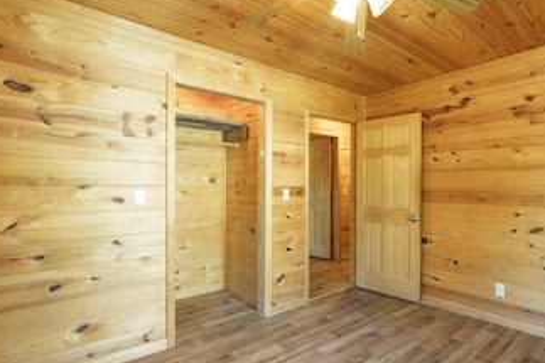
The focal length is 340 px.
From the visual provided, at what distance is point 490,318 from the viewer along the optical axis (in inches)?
111

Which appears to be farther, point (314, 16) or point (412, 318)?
point (412, 318)

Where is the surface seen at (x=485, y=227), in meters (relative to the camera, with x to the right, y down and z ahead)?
(2.04, 0.44, 2.91)

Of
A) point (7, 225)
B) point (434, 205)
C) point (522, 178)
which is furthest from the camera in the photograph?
point (434, 205)

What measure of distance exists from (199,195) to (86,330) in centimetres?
185

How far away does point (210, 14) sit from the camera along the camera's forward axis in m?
2.41

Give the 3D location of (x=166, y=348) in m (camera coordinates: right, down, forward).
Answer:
(-0.77, 1.29, 2.69)

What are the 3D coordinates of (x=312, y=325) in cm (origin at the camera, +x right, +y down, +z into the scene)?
(41, 131, 300)

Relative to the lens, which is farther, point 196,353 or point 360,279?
point 360,279

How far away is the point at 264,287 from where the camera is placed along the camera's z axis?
3.29 metres

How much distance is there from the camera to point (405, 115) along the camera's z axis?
3517mm

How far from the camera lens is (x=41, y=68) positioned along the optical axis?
234 cm

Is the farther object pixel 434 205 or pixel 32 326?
pixel 434 205

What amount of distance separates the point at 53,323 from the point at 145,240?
727 millimetres

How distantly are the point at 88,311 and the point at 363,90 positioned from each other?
3.39 m

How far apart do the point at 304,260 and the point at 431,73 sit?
2.36m

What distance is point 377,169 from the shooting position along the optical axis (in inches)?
149

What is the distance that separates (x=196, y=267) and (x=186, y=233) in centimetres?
41

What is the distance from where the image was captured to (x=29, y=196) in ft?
7.55

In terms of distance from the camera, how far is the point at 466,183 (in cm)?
307

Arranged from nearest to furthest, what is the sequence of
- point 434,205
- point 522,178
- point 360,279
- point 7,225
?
point 7,225, point 522,178, point 434,205, point 360,279

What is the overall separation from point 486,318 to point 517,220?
956mm

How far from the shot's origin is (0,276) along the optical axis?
222cm
